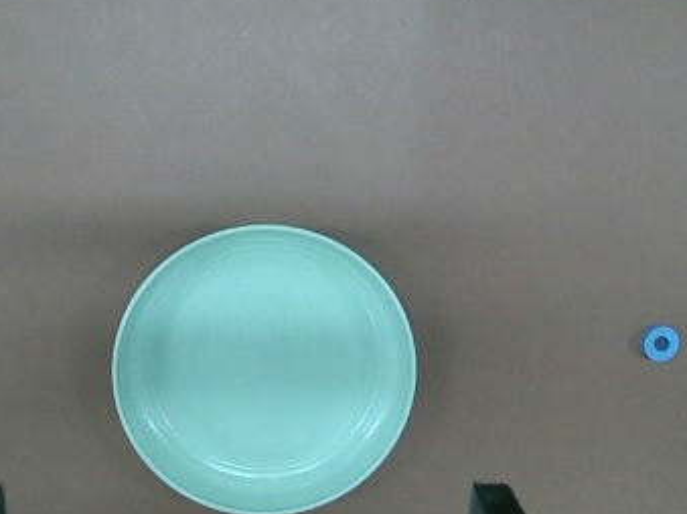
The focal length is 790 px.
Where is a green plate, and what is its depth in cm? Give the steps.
Pixel: (264, 357)
Endpoints: (114, 370), (414, 370)
Size in the image = 414 − 114 = 300 px
Actual size ≈ 19.8 cm
Distance = focal length × actual size ÷ size in the image = 790 × 19.8 ÷ 300 = 52.1 cm
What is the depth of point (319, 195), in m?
0.530
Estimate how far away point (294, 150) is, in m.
0.526
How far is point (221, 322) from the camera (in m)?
0.532
